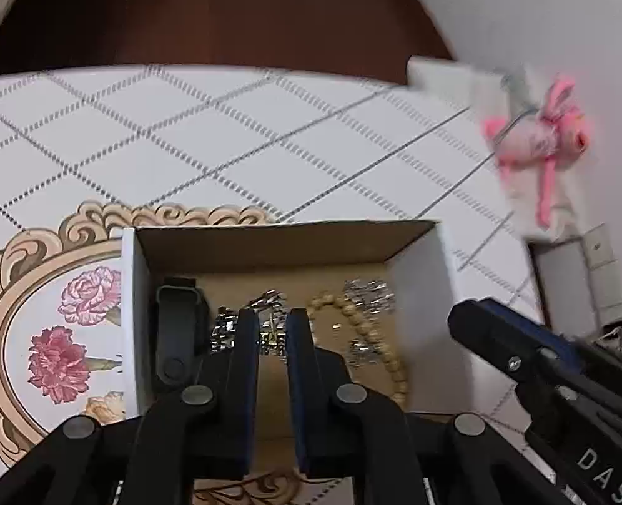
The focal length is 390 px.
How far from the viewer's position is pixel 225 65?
85.5cm

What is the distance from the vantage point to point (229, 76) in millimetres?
296

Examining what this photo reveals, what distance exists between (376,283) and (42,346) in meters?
0.227

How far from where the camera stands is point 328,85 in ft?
1.060

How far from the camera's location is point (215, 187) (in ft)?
0.851

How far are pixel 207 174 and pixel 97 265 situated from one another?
0.100 m

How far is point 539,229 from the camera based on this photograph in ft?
2.271

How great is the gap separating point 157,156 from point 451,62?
1072 millimetres

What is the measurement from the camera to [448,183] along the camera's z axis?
0.326 meters

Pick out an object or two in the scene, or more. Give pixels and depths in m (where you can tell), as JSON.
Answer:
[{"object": "floral scroll design", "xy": [60, 333], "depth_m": 0.197}, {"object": "open white cardboard box", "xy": [444, 276], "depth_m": 0.215}, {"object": "table", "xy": [203, 133], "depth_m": 0.271}, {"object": "black band", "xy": [175, 326]}, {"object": "beaded bracelet", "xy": [396, 366]}, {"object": "small gold earring", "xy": [272, 339], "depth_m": 0.236}]

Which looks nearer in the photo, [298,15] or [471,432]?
[471,432]

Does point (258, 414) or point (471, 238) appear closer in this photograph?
point (258, 414)

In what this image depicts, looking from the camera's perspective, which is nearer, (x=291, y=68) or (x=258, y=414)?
(x=258, y=414)

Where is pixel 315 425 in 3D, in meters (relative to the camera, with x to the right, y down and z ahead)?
(0.002, 0.037, 0.076)

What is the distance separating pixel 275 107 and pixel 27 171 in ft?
0.672

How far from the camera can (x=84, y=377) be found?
194 millimetres

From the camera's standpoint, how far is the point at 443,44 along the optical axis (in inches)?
40.96

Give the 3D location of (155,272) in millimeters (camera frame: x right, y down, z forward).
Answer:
(-90, 13, 211)
